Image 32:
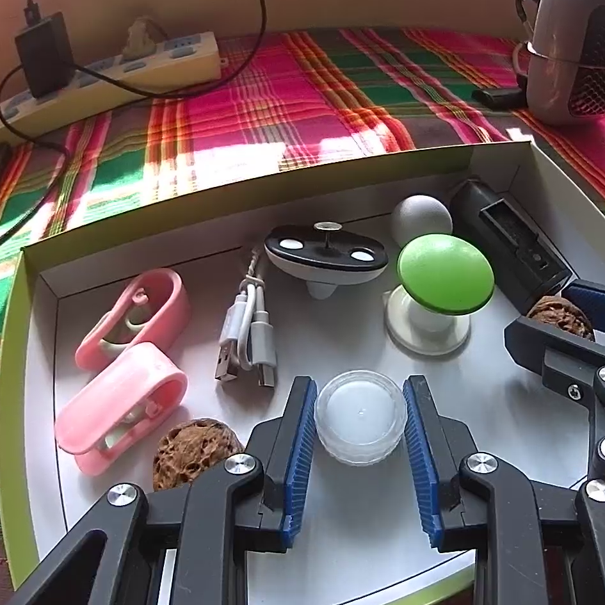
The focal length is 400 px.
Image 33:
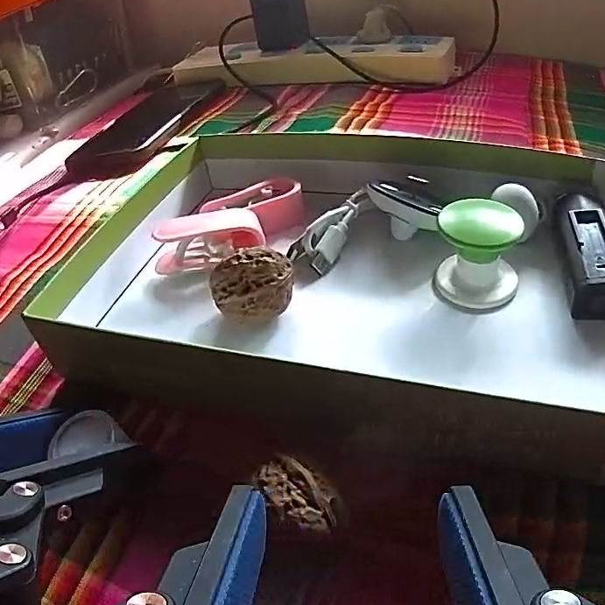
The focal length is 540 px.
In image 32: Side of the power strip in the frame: left.
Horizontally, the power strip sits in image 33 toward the right.
